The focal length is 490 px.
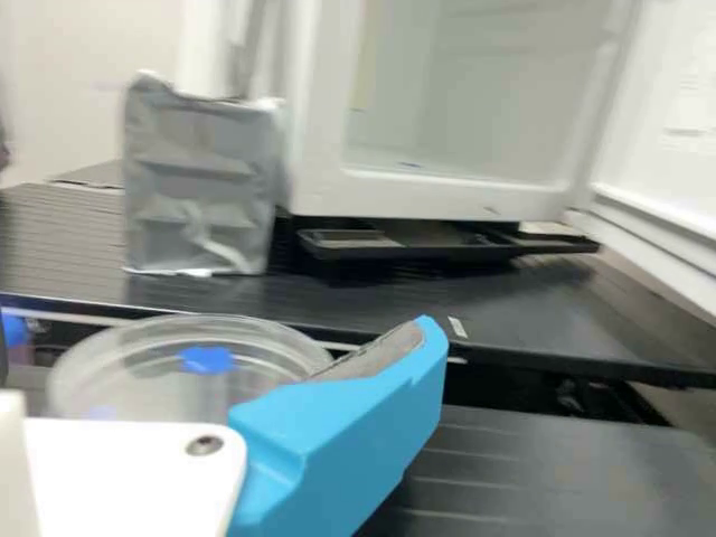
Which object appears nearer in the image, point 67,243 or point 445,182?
point 67,243

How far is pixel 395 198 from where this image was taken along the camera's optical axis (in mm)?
390

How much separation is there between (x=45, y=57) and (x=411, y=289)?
0.963 meters

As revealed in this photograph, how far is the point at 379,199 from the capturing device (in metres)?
0.382

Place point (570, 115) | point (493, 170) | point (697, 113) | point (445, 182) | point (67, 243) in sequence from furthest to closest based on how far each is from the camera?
point (493, 170), point (570, 115), point (445, 182), point (67, 243), point (697, 113)

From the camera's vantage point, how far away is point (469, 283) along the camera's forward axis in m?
0.384

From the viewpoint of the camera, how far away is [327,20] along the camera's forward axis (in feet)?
1.032

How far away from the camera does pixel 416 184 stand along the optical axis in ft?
1.297

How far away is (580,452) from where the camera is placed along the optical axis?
19.0cm

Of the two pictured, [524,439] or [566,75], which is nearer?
[524,439]

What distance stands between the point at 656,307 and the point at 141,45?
3.220 ft

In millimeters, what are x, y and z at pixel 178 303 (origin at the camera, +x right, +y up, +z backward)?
(-107, -21, -284)

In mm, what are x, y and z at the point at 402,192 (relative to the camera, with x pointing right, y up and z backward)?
(32, 61, -391)

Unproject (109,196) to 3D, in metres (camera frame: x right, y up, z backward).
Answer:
(-0.255, 0.072, -0.495)

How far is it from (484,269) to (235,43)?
0.878 ft

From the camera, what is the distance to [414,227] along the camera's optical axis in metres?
0.448

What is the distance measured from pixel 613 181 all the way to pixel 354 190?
0.782 feet

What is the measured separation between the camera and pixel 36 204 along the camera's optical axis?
1.428 feet

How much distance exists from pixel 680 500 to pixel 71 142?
3.674ft

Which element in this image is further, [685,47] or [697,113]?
[685,47]

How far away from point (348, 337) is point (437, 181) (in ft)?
0.609

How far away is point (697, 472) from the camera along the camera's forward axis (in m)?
0.189

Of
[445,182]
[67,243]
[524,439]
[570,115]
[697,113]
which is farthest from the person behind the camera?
[570,115]
